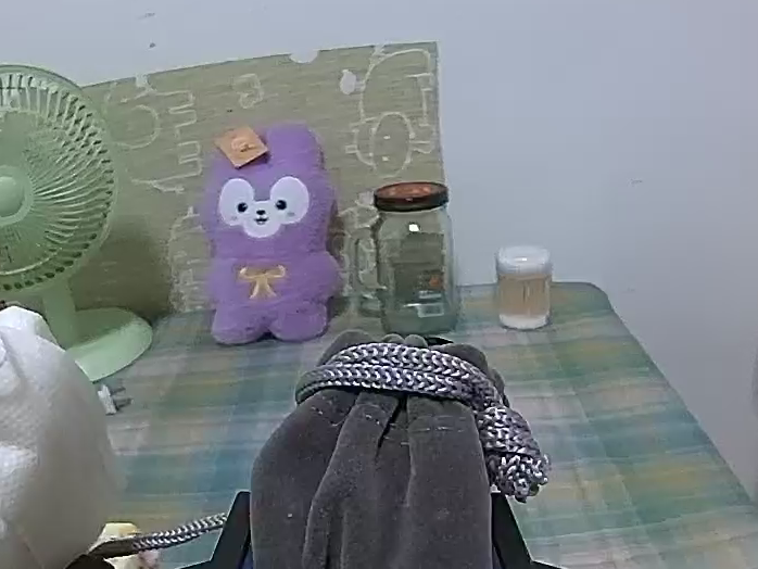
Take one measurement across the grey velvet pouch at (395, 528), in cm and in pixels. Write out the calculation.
True span ≈ 3.8 cm
Edges: (252, 531), (490, 527)
Apparent span = sqrt((490 - 252)^2 + (531 - 527)^2) = 238 px
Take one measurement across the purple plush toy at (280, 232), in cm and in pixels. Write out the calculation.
True span ≈ 12.0 cm
Edges: (209, 237), (327, 230)
Apparent span = sqrt((327 - 209)^2 + (237 - 230)^2) = 118 px
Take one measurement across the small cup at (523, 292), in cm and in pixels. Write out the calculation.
True span ≈ 8.2 cm
Edges: (523, 245), (523, 329)
Apparent span = 329 - 245 = 84 px
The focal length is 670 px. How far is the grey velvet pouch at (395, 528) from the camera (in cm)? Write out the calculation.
Distance = focal length * true span / apparent span = 670 * 3.8 / 238 = 10.7 cm
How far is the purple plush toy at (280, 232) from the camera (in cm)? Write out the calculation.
Distance = focal length * true span / apparent span = 670 * 12.0 / 118 = 68.1 cm
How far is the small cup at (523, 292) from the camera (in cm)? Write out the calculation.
Distance = focal length * true span / apparent span = 670 * 8.2 / 84 = 65.4 cm
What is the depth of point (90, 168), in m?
0.54
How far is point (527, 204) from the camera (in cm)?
72.4
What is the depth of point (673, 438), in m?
0.46
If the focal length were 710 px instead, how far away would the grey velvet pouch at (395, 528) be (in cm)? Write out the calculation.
Distance = focal length * true span / apparent span = 710 * 3.8 / 238 = 11.3 cm
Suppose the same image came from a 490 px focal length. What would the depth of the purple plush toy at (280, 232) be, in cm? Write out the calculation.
Distance = focal length * true span / apparent span = 490 * 12.0 / 118 = 49.8 cm
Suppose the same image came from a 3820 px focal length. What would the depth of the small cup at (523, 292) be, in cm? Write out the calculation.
Distance = focal length * true span / apparent span = 3820 * 8.2 / 84 = 372.9 cm
